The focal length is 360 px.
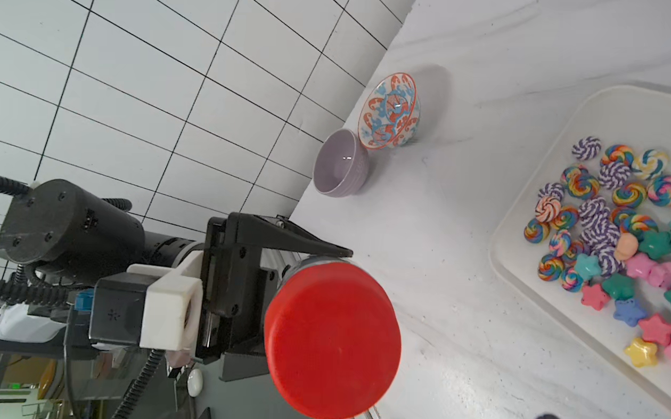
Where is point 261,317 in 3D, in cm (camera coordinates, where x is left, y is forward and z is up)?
(6.1, 29.7, -8.4)

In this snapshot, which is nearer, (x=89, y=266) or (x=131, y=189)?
(x=89, y=266)

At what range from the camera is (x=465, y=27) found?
0.57 metres

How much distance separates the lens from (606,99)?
1.215 ft

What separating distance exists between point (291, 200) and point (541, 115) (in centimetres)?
55.3

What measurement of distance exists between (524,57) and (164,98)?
566mm

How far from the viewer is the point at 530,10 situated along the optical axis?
0.48 meters

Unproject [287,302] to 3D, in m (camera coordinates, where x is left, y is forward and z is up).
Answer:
(0.022, 0.166, -0.040)

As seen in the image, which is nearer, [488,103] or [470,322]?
[470,322]

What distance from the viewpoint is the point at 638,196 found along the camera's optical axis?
0.32 meters

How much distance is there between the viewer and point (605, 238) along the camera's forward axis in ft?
1.07

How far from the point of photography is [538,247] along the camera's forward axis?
379 millimetres

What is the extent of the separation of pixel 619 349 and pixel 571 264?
0.266ft

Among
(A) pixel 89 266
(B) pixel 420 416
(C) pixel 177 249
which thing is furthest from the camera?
(B) pixel 420 416

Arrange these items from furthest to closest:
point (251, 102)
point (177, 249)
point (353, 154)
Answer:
point (251, 102)
point (353, 154)
point (177, 249)

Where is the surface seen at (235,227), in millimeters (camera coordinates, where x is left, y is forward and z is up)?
(70, 257, -13)

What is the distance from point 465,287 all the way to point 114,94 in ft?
1.98

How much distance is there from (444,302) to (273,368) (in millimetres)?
338

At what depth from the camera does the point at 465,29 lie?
1.850 feet

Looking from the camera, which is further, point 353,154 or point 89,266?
point 353,154

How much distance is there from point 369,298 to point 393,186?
432 mm

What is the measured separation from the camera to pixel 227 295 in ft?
0.84

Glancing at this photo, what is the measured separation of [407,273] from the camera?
51.0 cm
